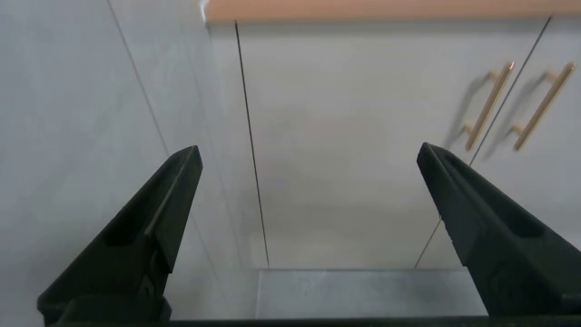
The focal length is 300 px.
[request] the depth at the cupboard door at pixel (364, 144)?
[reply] 46cm
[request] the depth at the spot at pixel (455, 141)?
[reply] 46cm
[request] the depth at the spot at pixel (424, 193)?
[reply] 55cm
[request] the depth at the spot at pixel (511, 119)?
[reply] 44cm
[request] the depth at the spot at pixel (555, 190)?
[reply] 56cm
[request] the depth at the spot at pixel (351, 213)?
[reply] 59cm
